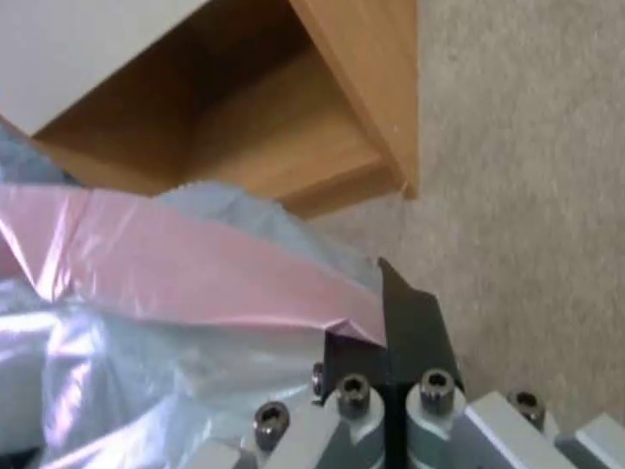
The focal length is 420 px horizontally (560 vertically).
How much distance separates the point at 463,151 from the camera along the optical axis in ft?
1.735

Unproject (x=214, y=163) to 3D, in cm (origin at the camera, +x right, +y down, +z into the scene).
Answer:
(-15.7, -8.7, 69.9)

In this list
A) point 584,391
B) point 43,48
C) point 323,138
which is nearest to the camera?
point 584,391

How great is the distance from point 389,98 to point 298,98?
17.2 centimetres

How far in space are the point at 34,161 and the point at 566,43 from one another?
2.755ft

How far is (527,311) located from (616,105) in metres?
0.207

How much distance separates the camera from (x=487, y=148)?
51.1 centimetres

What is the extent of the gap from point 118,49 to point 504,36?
476mm

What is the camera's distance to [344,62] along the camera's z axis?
1.365 feet

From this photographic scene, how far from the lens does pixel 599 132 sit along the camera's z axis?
17.35 inches

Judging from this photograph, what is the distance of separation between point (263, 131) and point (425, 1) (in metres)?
0.301

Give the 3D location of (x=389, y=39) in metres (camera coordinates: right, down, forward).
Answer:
(0.098, -0.186, 0.532)

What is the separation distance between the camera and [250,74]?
0.734 metres

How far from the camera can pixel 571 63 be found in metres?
0.489

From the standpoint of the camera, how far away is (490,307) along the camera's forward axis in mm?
436

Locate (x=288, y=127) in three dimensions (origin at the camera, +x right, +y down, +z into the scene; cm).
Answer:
(-3.3, -11.6, 62.0)

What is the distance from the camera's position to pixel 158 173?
69.1 cm

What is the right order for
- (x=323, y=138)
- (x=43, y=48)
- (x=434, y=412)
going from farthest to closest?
(x=323, y=138) > (x=43, y=48) > (x=434, y=412)

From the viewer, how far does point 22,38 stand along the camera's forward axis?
0.429 m

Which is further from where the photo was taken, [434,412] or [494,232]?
[494,232]

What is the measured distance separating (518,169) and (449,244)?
0.105m

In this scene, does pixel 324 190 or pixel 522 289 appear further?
pixel 324 190

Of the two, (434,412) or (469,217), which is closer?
(434,412)
